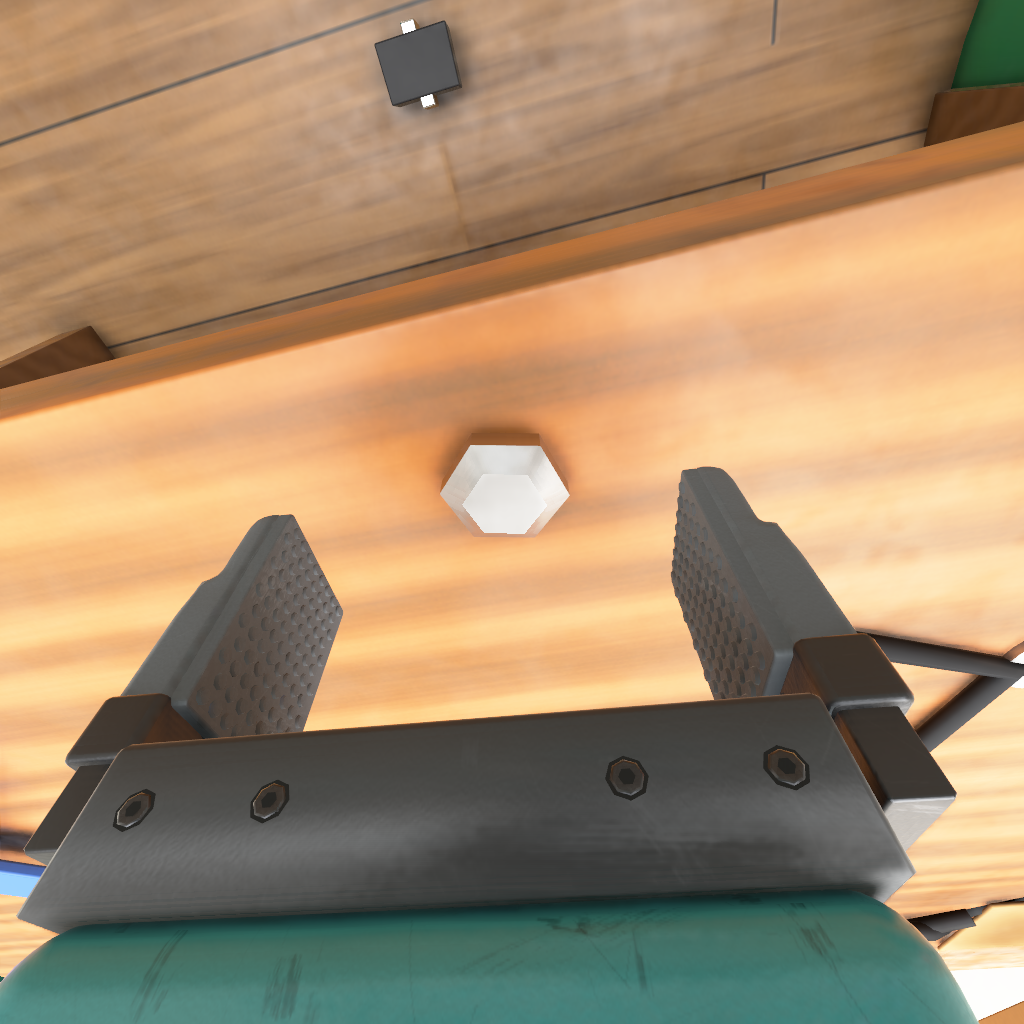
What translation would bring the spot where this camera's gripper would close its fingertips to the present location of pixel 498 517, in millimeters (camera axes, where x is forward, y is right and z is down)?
(34, 0, -8)

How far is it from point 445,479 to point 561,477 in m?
0.039

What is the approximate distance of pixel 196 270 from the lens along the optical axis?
788 mm

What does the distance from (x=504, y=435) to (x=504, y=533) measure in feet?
0.110

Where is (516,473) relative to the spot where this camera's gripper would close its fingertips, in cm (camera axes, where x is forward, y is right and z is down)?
(2.4, 0.6, -2.2)

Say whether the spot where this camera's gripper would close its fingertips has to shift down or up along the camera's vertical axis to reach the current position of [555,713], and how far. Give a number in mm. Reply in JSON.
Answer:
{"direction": "down", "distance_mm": 17}

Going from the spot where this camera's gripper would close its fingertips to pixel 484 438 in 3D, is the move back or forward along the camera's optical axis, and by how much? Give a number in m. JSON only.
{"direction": "forward", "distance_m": 0.027}

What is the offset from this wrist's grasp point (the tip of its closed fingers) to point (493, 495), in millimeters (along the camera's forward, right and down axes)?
(28, -1, -15)

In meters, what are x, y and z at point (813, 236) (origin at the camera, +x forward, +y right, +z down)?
(0.127, 0.078, -0.071)

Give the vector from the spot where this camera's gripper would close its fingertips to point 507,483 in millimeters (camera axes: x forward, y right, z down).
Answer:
(26, 4, -19)

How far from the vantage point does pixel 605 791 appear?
5.6 centimetres

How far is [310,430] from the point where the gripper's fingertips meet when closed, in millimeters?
76

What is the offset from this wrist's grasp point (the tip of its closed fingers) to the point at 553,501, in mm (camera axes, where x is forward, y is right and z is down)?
(32, 19, -13)

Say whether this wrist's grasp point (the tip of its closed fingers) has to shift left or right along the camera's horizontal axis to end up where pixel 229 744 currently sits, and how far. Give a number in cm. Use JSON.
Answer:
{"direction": "left", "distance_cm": 3.3}

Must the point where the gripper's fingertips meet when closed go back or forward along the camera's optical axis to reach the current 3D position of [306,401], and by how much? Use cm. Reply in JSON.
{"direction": "forward", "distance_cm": 2.3}

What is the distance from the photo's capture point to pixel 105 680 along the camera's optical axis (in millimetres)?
245

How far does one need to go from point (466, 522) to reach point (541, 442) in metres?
0.039

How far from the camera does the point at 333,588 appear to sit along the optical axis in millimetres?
206

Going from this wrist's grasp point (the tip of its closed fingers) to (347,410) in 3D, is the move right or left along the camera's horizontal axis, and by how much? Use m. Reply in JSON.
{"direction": "left", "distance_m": 0.047}

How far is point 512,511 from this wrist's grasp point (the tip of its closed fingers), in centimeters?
3.4
